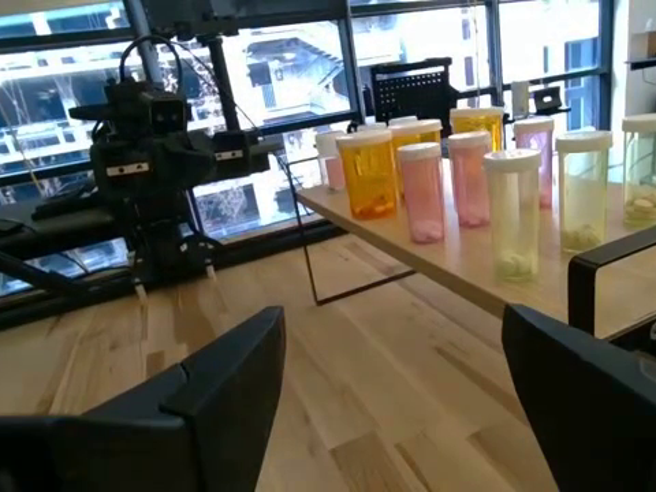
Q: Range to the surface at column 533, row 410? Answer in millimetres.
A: Roughly 88 mm.
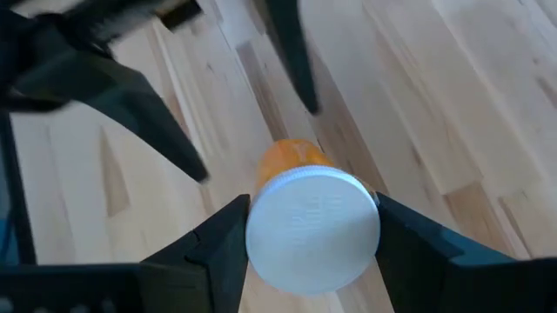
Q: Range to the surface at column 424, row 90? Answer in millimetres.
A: Roughly 291 mm.
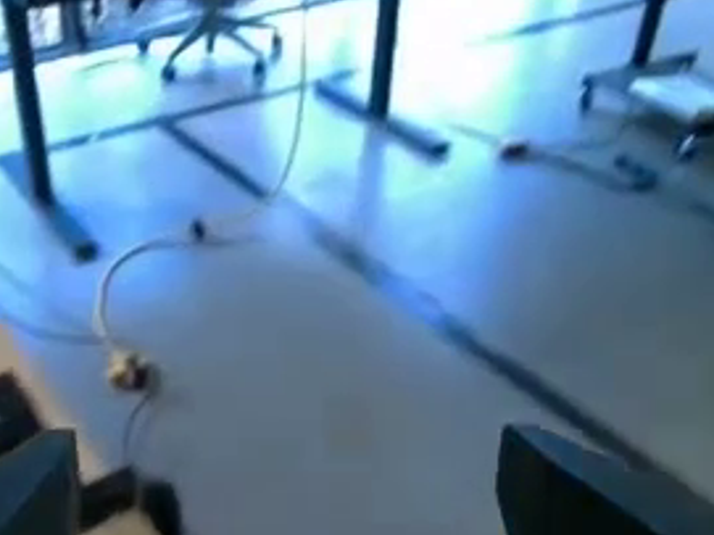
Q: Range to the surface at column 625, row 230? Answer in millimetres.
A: Roughly 2776 mm.
